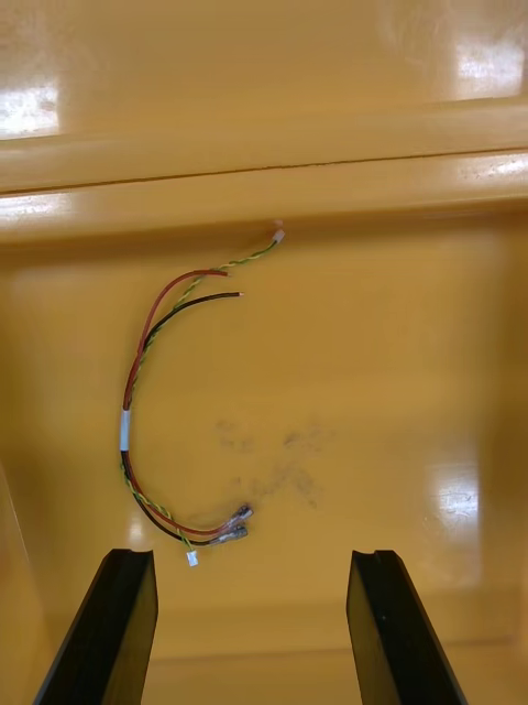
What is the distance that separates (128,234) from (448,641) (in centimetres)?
31.3

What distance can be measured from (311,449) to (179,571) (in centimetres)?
11.2

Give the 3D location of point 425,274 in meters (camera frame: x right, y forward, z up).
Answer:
(0.083, 0.212, 0.038)

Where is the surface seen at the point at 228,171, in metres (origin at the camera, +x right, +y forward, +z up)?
(-0.008, 0.139, 0.058)

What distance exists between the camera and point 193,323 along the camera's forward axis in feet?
0.714

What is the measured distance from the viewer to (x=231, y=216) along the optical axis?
143 mm

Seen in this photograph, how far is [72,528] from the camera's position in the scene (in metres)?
0.251

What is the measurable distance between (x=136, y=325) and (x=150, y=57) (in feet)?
0.389

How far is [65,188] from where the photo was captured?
139 millimetres

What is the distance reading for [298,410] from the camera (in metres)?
0.231

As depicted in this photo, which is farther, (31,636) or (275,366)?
(31,636)

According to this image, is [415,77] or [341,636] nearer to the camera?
[415,77]

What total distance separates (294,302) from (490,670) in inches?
10.21

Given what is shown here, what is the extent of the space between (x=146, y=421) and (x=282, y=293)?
0.324 ft

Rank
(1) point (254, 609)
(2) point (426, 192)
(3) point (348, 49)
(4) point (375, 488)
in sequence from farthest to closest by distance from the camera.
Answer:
(1) point (254, 609), (4) point (375, 488), (3) point (348, 49), (2) point (426, 192)

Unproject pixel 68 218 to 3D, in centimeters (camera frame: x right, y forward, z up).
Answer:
(-6.1, 14.1, 4.4)

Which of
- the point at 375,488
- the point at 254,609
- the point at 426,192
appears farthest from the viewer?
the point at 254,609

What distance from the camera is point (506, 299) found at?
21.6 centimetres

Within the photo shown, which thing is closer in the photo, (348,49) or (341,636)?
(348,49)

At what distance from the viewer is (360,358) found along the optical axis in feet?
0.734

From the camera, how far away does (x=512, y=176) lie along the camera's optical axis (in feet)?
0.456

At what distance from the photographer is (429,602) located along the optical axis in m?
0.270

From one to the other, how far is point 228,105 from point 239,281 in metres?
0.077
